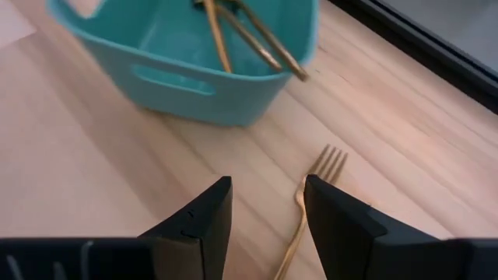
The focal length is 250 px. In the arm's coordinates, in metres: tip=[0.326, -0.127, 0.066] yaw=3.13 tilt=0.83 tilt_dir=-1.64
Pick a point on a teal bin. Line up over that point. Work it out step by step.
Teal bin: pixel (145, 37)
Where the gripper would land: (255, 217)
Offset right in the image ≈ -0.098 m
Offset up in the image ≈ 0.152 m
Image right, in the arm's axes = (cos(yaw), sin(yaw)) = (cos(3.13), sin(3.13)) = (-1.000, 0.012)
Image up, in the arm's axes = (-sin(yaw), cos(yaw)) = (-0.012, -1.000)
Move = offset right · image right + offset up · image up = -0.098 · (-1.000, 0.012) + 0.152 · (-0.012, -1.000) = (0.096, -0.153) m
New position = tip + move = (0.326, -0.127) + (0.096, -0.153) = (0.422, -0.280) m
Distance to move = √(0.096² + (-0.153)²) = 0.181 m
Already lined up (within 0.02 m)? 0.181 ≥ 0.02, so no
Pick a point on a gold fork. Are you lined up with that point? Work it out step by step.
Gold fork: pixel (325, 169)
Where the gripper would land: (255, 217)
Offset right in the image ≈ 0.055 m
Offset up in the image ≈ 0.037 m
Image right, in the arm's axes = (cos(yaw), sin(yaw)) = (cos(3.13), sin(3.13)) = (-1.000, 0.012)
Image up, in the arm's axes = (-sin(yaw), cos(yaw)) = (-0.012, -1.000)
Move = offset right · image right + offset up · image up = 0.055 · (-1.000, 0.012) + 0.037 · (-0.012, -1.000) = (-0.055, -0.036) m
New position = tip + move = (0.326, -0.127) + (-0.055, -0.036) = (0.271, -0.163) m
Distance to move = √((-0.055)² + (-0.036)²) = 0.066 m
Lined up (within 0.02 m)? 0.066 ≥ 0.02, so no
